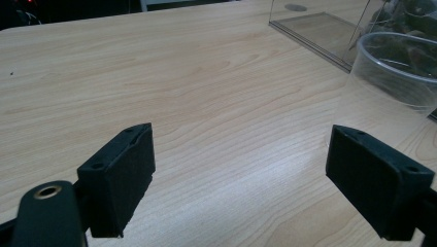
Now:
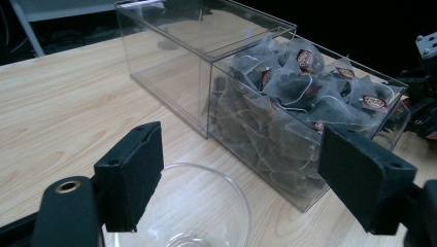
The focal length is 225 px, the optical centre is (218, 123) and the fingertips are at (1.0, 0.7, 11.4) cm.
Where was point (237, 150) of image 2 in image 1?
[384, 81]
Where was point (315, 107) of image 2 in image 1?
out of view
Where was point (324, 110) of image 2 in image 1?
out of view
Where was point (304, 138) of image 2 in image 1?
out of view
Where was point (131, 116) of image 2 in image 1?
[276, 49]
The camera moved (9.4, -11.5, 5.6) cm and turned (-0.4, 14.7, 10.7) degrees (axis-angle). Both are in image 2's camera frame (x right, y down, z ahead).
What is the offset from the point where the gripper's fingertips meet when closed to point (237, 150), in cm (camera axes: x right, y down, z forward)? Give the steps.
In image 1: (384, 81)
Lens distortion: small
With the camera's turn undone = (384, 81) rotated by (0.4, -14.7, -10.7) degrees = (299, 64)
Parallax in y = 64 - 150 = -86 px
Pixels from centre = 64 - 123 = -59 px
Depth = (focal length × move down - pixels from centre × move ahead) / parallax = (225 × (-11.5) - (-59) × 5.6) / (-86) = (-2587.5 - (-330.4)) / (-86) = -2257.1 / (-86) = 26.2 cm
Right of the camera = (x - centre x) × depth / focal length = (237 - 218) × 26.2 / 225 = 2.2 cm
Down from the camera = (y - centre y) × depth / focal length = (150 - 123) × 26.2 / 225 = 3.1 cm
Offset = (right, down, depth) - fingertips = (2.2, 3.1, 26.2) - (1.0, 0.7, 11.4) = (1.2, 2.4, 14.8) cm
Between the fingers? no
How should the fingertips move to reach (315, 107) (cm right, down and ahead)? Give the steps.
In image 1: out of view, so can't triangulate
Depth ≈ 19.7 cm
Right of the camera = (x - centre x) × depth / focal length = (315 - 218) × 19.7 / 225 = 8.5 cm
Down from the camera = (y - centre y) × depth / focal length = (107 - 123) × 19.7 / 225 = -1.4 cm
Offset = (right, down, depth) - fingertips = (8.5, -1.4, 19.7) - (1.0, 0.7, 11.4) = (7.5, -2.1, 8.3) cm
Between the fingers? no
